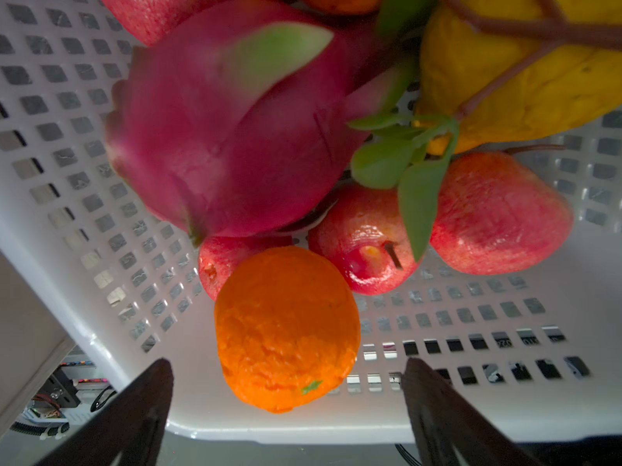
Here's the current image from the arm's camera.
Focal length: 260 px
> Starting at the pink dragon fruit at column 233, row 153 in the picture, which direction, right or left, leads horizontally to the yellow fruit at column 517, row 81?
right
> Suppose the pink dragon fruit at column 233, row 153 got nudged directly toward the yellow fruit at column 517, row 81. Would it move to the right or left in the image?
right
